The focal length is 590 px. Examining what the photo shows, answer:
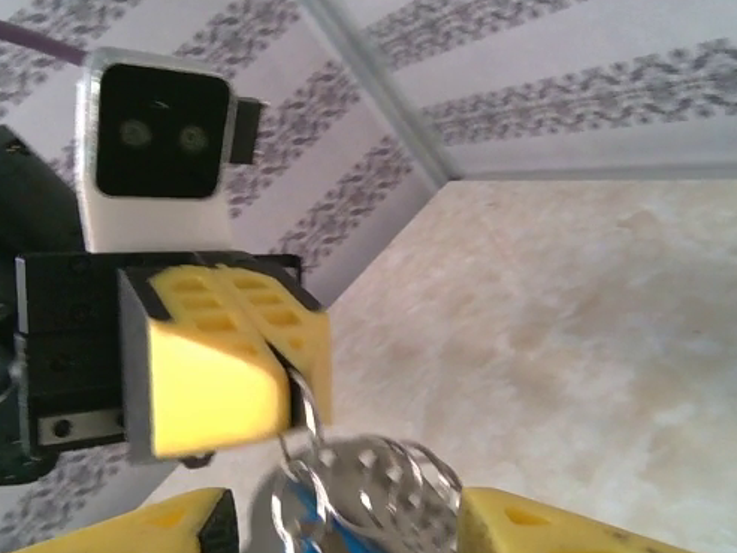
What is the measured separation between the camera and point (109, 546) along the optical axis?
0.07 meters

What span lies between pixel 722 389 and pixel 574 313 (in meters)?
0.15

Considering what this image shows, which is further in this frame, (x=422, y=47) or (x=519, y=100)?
(x=422, y=47)

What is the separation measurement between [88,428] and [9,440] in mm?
100

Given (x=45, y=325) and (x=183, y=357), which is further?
(x=45, y=325)

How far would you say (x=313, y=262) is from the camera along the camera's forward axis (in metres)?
0.85

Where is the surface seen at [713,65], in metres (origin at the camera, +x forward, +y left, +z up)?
(0.483, -0.275, 0.169)

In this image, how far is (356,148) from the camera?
2.820 ft

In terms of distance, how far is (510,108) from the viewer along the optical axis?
0.70m

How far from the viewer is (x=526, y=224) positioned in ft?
2.13

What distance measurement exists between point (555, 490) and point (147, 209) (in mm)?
320

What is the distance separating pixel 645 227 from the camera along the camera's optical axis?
52.2 cm

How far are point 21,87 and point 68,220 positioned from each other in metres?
0.54

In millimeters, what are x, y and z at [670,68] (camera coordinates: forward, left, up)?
(513, -257, 177)

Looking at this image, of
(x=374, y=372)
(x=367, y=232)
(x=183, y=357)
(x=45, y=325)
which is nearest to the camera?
(x=183, y=357)

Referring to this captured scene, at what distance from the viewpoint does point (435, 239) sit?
0.76m

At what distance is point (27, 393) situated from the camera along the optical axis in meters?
0.17

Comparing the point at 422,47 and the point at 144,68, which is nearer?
the point at 144,68

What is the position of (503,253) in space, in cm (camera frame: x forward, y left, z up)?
(63.7, -14.3, 2.4)

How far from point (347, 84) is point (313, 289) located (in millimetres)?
295

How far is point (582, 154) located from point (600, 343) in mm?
294

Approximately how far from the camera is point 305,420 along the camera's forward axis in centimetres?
13.2

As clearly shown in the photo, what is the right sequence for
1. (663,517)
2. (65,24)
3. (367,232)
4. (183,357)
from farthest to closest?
(367,232), (65,24), (663,517), (183,357)
